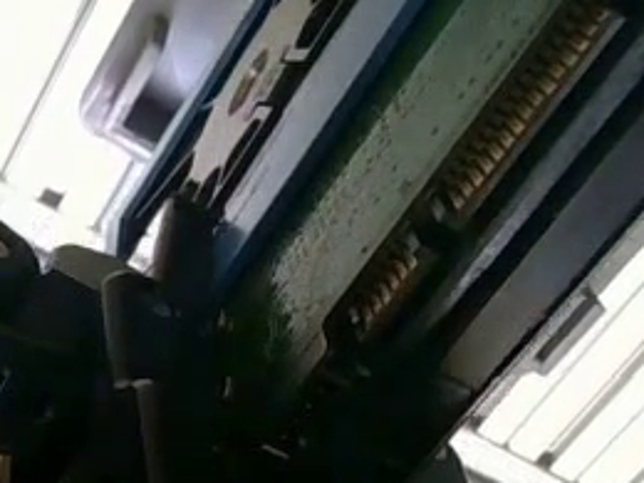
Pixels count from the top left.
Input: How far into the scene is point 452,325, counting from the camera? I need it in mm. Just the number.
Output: 108
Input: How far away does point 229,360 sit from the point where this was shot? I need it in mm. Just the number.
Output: 123
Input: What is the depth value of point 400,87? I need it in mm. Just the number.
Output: 121
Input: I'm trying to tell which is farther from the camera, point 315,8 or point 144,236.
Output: point 144,236
